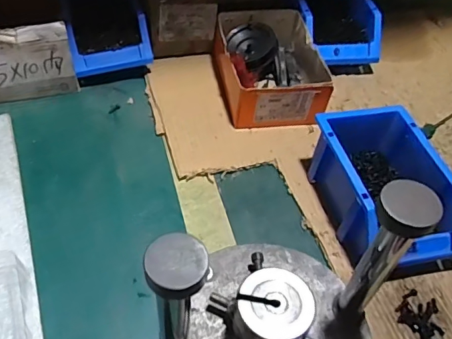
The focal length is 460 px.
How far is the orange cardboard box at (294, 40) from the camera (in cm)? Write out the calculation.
Endpoints: (214, 70), (328, 70)
Real span ≈ 16.2 cm
Apparent span = 328 - 214 = 114 px
Depth = focal length * real span / apparent span = 460 * 16.2 / 114 = 65.4 cm
